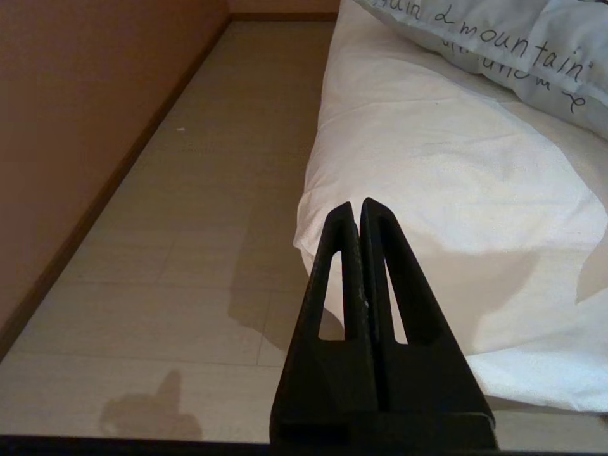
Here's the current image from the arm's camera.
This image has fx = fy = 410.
[request] Out of pixel [34, 301] and pixel [104, 209], which is closer in?
1: pixel [104, 209]
2: pixel [34, 301]
[reply] 2: pixel [34, 301]
[request] I wonder if pixel [531, 60] is further away from the camera than the floor near [193, 253].
1: No
2: Yes
[reply] 1: No
[request] Could you estimate how far pixel [589, 94] is from the camera?
1: 21 cm
2: 37 cm
3: 67 cm
[reply] 2: 37 cm
[request] Tell me the depth offset from pixel [90, 316] to pixel [208, 226].
1: 17 cm
2: 54 cm
3: 31 cm
4: 96 cm
[reply] 1: 17 cm
[request] How far off is pixel [132, 394] from whoever took this picture?
1: 153 cm
2: 86 cm
[reply] 2: 86 cm
[request] How far from pixel [208, 226] is the floor near [193, 253]?
1: 10 cm
2: 15 cm
[reply] 1: 10 cm
